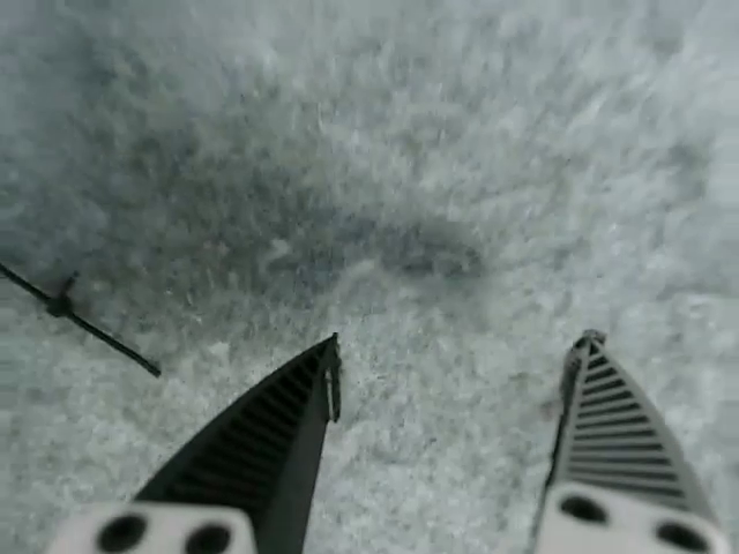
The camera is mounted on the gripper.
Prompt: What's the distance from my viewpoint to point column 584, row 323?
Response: Around 15.7 cm

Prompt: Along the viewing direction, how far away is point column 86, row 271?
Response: Around 15.5 cm

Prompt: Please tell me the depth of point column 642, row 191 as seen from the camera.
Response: Around 16.1 cm

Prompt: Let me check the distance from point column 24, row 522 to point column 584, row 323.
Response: Around 17.4 cm

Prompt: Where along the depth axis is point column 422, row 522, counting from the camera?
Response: Around 15.2 cm

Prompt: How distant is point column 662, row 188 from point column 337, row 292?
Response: Around 10.5 cm

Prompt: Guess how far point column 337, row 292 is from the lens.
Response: Around 15.6 cm

